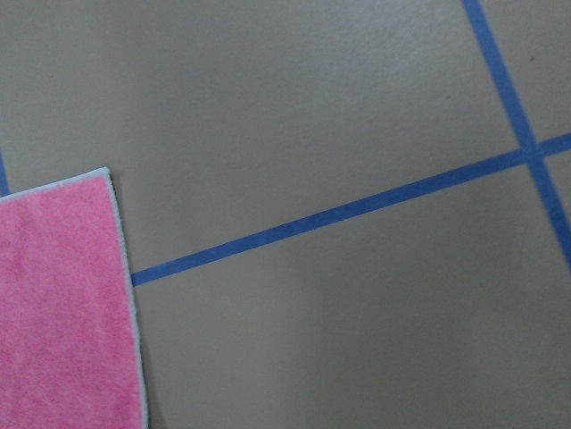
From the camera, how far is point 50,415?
Around 0.322 m.

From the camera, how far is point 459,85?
Around 0.268 m.

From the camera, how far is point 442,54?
Around 0.272 m.

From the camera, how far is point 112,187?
Around 0.328 m.

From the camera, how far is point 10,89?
Around 0.363 m.

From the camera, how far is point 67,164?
Around 0.342 m.

